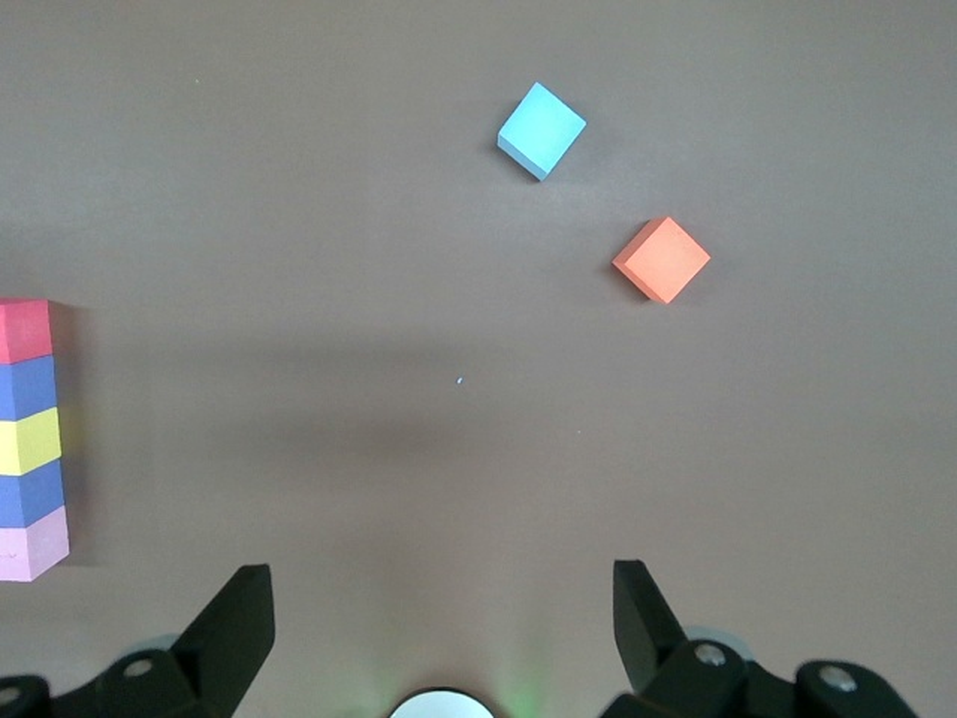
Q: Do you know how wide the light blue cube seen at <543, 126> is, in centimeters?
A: Roughly 6.0 centimeters.
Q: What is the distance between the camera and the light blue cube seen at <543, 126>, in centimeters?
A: I'd estimate 54.2 centimeters.
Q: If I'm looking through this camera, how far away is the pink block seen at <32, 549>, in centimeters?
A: 61.7 centimeters, roughly.
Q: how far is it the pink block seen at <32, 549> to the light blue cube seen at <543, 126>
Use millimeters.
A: The distance is about 692 millimeters.
